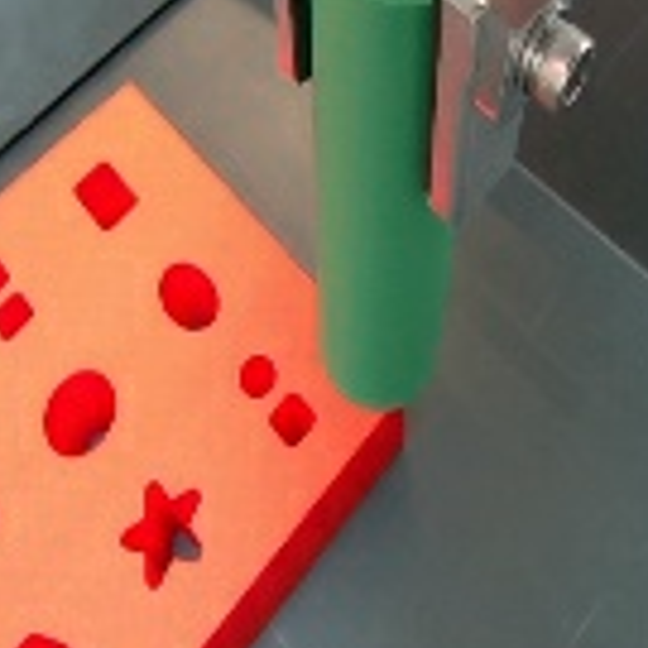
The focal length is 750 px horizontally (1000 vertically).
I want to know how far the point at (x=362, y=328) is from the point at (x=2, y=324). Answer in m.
0.29 meters

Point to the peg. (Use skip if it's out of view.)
(x=376, y=247)

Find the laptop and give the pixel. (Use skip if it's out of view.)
skip

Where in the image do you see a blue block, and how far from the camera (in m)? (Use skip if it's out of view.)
skip

